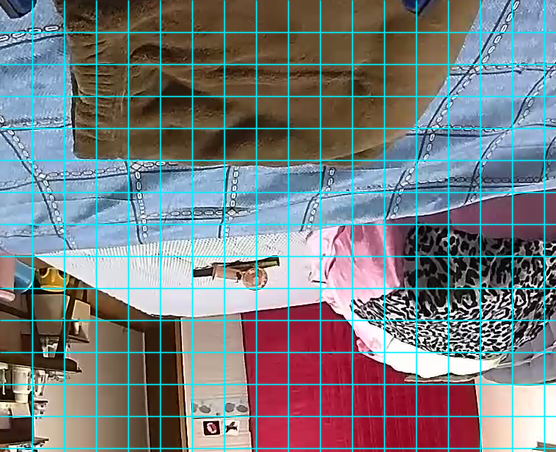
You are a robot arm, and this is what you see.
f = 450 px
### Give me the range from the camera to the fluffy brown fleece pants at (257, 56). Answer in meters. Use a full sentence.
Seen from the camera, the fluffy brown fleece pants at (257, 56) lies at a depth of 0.29 m.

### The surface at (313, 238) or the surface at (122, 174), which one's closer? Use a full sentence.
Looking at the surface at (122, 174) and the surface at (313, 238), the camera sits closer to the surface at (122, 174).

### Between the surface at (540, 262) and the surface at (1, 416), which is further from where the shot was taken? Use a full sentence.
Comparing the surface at (1, 416) with the surface at (540, 262), the object at greater depth is the surface at (1, 416).

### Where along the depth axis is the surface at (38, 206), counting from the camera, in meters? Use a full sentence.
The camera is separated from the surface at (38, 206) by 0.59 m.

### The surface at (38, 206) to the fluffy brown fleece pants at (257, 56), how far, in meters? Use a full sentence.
Measured point to point, the surface at (38, 206) and the fluffy brown fleece pants at (257, 56) are 0.46 m apart.

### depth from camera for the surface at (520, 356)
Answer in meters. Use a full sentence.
The surface at (520, 356) is at a depth of 2.14 m.

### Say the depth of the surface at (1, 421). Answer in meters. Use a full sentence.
Relative to the camera, the surface at (1, 421) sits at a depth of 2.71 m.

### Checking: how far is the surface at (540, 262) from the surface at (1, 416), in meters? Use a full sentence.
The Euclidean distance from the surface at (540, 262) to the surface at (1, 416) measures 3.48 m.

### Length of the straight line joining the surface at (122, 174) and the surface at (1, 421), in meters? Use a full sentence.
A string stretched from the surface at (122, 174) to the surface at (1, 421) would measure 3.26 m.

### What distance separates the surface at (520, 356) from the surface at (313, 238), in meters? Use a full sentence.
The 3D distance between the surface at (520, 356) and the surface at (313, 238) comes to 1.54 m.

